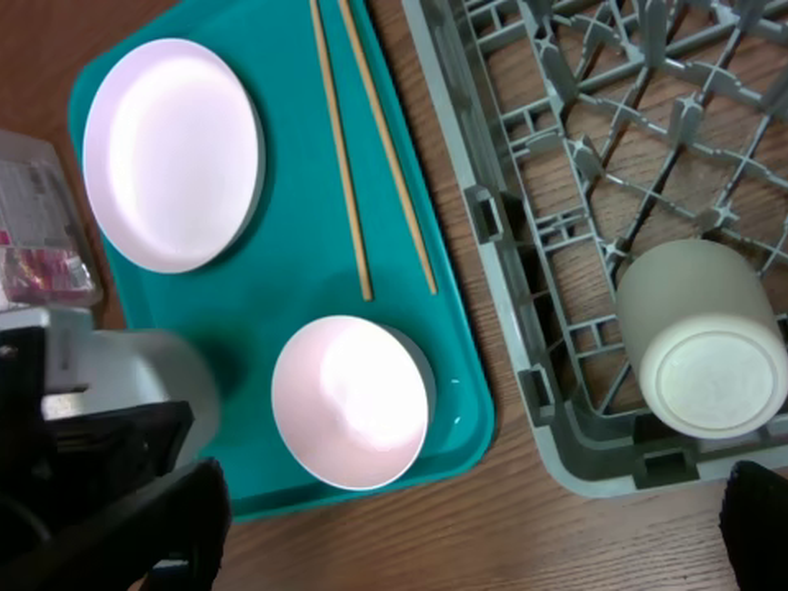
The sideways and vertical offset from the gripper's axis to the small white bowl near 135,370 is 21.9 centimeters left and 11.5 centimeters down.
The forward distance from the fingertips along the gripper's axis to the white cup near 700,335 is 10.8 centimeters.
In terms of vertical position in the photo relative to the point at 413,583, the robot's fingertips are further up.
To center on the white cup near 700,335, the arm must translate right.
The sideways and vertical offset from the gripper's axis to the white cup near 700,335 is 8.6 centimeters right and 2.8 centimeters down.
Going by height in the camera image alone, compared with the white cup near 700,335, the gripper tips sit lower.
